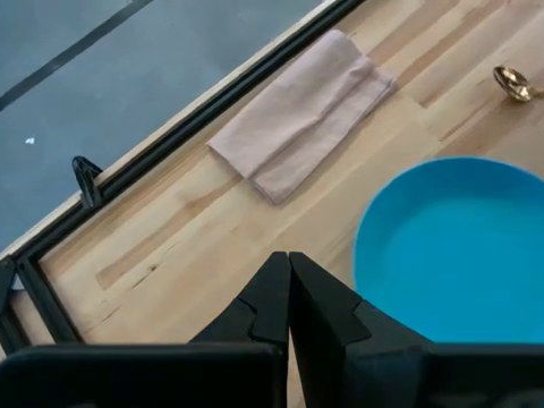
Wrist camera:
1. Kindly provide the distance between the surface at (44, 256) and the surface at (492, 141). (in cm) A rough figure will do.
60 cm
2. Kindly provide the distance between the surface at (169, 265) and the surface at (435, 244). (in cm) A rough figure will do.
32 cm
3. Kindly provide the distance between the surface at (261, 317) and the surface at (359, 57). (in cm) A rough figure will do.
50 cm
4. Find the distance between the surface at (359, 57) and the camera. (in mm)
502 mm
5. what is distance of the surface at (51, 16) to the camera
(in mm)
1808 mm
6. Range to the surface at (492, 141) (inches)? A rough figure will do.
18 in
